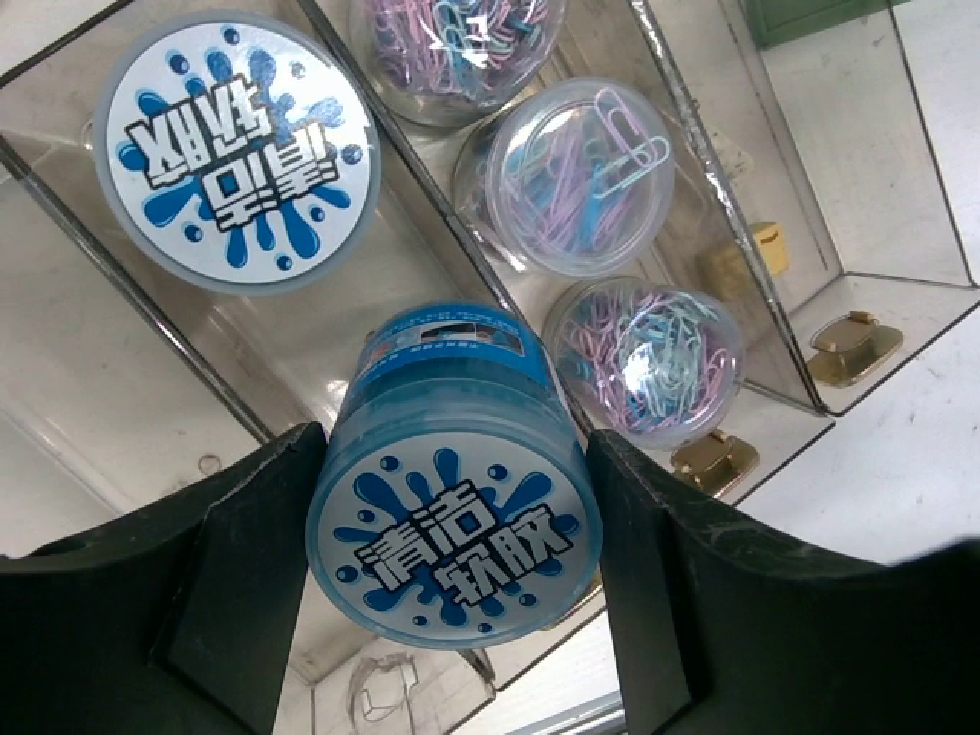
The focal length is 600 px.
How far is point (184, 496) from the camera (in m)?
0.10
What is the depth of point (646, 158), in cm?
18.6
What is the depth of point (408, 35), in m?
0.16
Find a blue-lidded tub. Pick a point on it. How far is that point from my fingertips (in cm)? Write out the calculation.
Where the fingertips would meet: at (456, 441), depth ≈ 14.9 cm
Blue-lidded tub: at (454, 529), depth ≈ 11.8 cm
Ahead = object depth - fingertip depth = 11.8 - 14.9 = -3.1 cm
Right of the fingertips ≈ 0.1 cm
Down from the fingertips ≈ 1.4 cm
Straight-line distance = √(ahead² + right² + down²) = √((-3.1)² + 0.1² + 1.4²) = 3.4 cm
